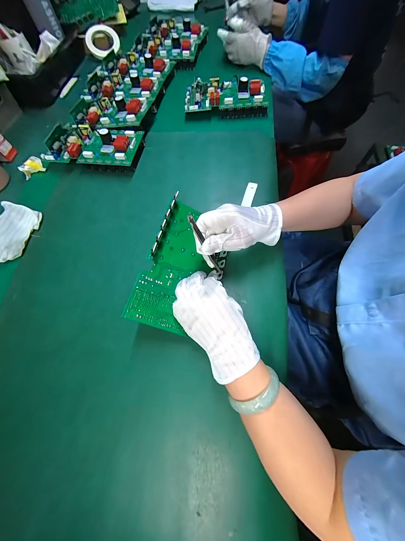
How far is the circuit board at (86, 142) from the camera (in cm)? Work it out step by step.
Opposite edges: (44, 141), (139, 147)
True size parallel to the image plane ≈ 23.4 cm
Apparent size = √((139 − 44)² + (147 − 141)²) = 95 px
Focal length ≈ 200 px
Distance = focal length × true size ÷ apparent size = 200 × 23.4 ÷ 95 = 49.3 cm
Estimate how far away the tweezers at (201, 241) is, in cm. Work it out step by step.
Opposite edges: (189, 214), (222, 279)
True size parallel to the image plane ≈ 10.9 cm
Apparent size = √((222 − 189)² + (279 − 214)²) = 73 px
Distance = focal length × true size ÷ apparent size = 200 × 10.9 ÷ 73 = 29.9 cm
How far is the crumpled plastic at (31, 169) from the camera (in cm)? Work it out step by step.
Opposite edges: (19, 171), (40, 159)
True size parallel to the image plane ≈ 6.0 cm
Apparent size = √((40 − 19)² + (171 − 159)²) = 24 px
Distance = focal length × true size ÷ apparent size = 200 × 6.0 ÷ 24 = 50.0 cm
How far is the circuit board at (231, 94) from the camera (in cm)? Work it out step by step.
Opposite edges: (184, 106), (268, 103)
True size parallel to the image plane ≈ 23.7 cm
Apparent size = √((268 − 184)² + (106 − 103)²) = 84 px
Distance = focal length × true size ÷ apparent size = 200 × 23.7 ÷ 84 = 56.4 cm
